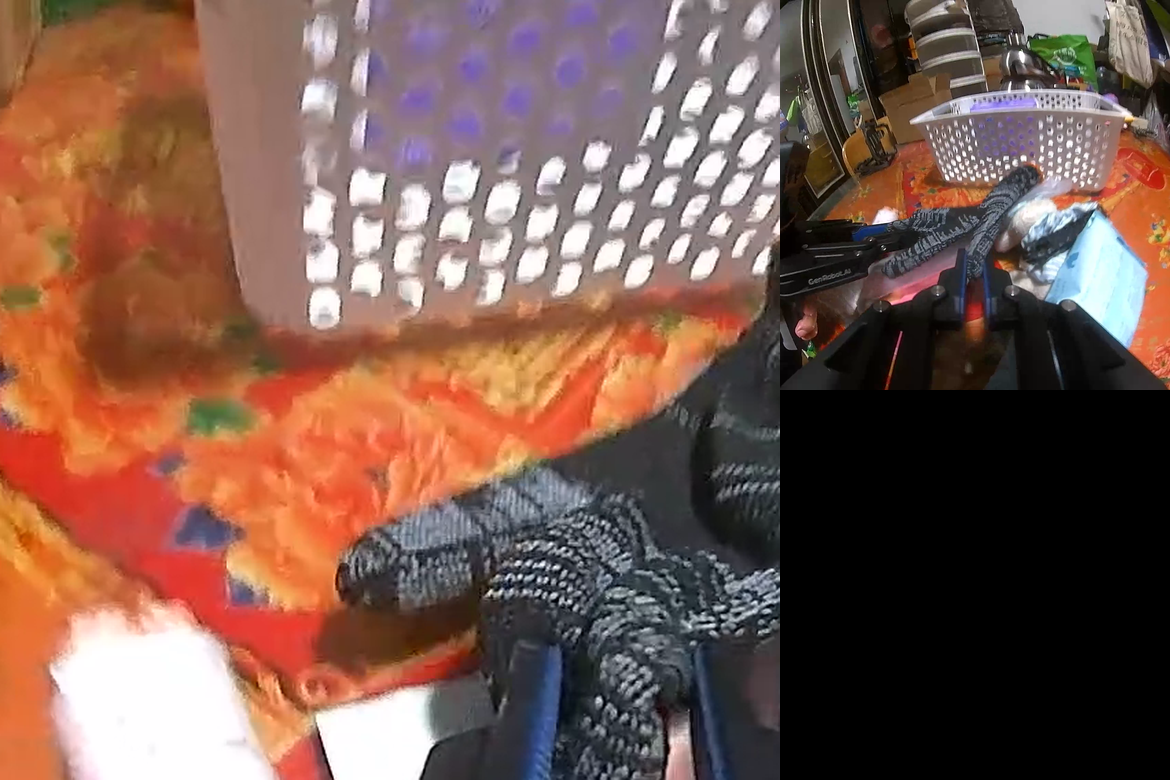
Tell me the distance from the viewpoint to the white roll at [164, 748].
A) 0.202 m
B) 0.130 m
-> B
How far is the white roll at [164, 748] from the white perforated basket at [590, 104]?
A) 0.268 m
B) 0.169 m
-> B
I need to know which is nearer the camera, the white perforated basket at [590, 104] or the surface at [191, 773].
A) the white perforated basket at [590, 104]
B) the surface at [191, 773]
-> B
